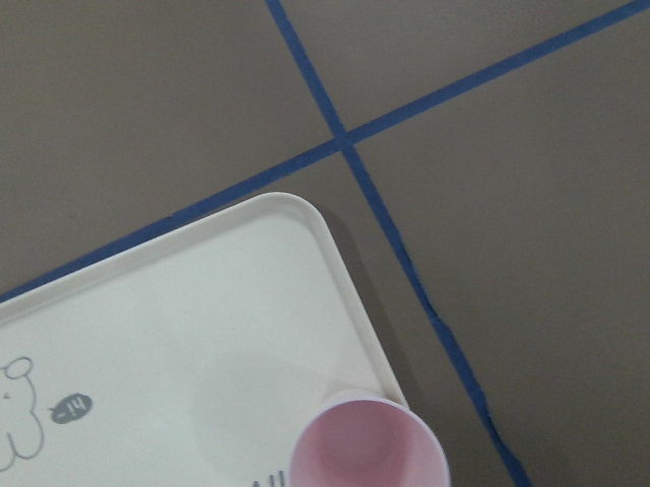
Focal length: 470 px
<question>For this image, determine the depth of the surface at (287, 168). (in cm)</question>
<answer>33 cm.</answer>
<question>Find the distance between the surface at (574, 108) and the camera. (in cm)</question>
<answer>33 cm.</answer>
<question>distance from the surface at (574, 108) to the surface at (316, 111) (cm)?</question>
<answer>18 cm.</answer>
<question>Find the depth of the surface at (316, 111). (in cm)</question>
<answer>34 cm.</answer>
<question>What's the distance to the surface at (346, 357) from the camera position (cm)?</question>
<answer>31 cm.</answer>
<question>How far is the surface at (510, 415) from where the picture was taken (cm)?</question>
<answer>31 cm.</answer>
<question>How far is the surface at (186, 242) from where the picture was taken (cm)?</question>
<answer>32 cm.</answer>
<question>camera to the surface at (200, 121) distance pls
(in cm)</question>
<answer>34 cm.</answer>
